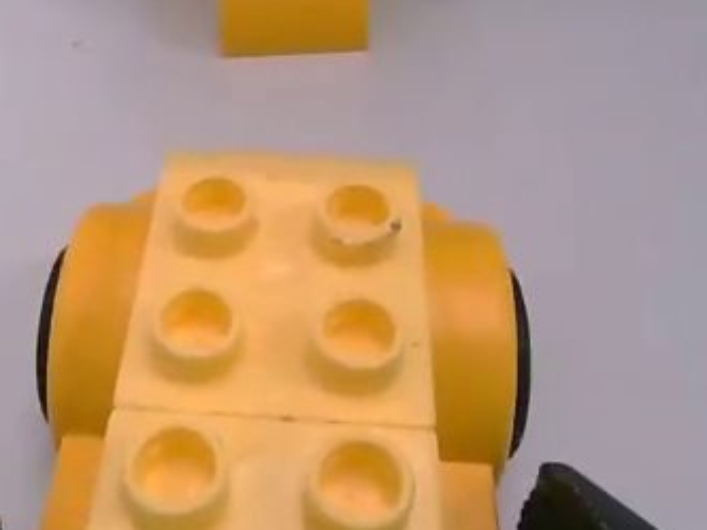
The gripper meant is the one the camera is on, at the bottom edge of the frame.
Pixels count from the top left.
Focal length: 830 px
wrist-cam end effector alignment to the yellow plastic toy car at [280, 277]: right by 0 cm; up by 3 cm
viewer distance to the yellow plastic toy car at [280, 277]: 9 cm
